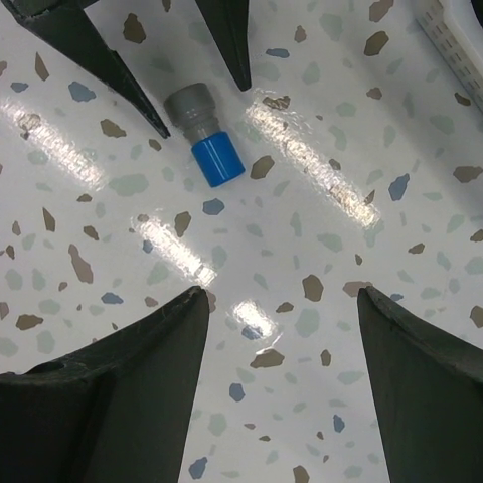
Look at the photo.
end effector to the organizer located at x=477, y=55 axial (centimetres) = 10
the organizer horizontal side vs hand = right
